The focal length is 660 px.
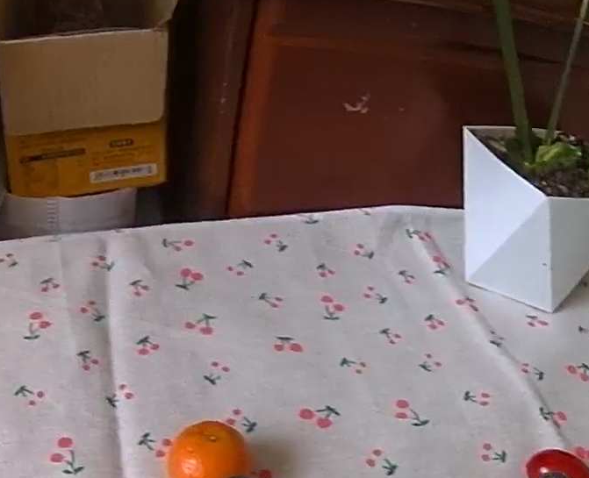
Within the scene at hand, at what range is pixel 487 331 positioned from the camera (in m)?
0.34

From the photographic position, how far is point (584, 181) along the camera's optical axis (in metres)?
0.34

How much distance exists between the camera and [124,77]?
44.9 cm

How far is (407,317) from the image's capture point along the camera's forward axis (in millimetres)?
346

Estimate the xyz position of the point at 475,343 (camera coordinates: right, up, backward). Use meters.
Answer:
(0.096, -0.055, -0.336)

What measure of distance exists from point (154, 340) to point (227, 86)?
0.465 ft

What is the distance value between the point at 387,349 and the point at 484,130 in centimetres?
15.0

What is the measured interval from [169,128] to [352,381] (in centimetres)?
30.8

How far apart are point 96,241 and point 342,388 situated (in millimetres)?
162

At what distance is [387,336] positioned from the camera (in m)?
0.33

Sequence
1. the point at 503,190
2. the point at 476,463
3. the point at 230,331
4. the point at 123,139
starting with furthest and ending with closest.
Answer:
the point at 123,139, the point at 503,190, the point at 230,331, the point at 476,463

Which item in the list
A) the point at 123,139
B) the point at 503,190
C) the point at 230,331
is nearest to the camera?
the point at 230,331

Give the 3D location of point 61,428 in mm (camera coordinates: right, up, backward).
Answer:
(-98, -74, -250)

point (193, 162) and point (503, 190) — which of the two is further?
point (193, 162)

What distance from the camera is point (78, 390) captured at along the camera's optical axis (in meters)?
0.27

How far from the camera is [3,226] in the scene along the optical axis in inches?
19.33

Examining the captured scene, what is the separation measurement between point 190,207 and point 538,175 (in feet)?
0.80

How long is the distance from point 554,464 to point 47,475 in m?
0.21

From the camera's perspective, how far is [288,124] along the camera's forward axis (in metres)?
0.37

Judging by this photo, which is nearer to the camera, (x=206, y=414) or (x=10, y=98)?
(x=206, y=414)

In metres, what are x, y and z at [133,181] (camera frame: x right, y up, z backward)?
(-0.131, 0.049, -0.522)

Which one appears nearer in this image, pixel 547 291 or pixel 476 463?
pixel 476 463

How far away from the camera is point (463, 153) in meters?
0.41
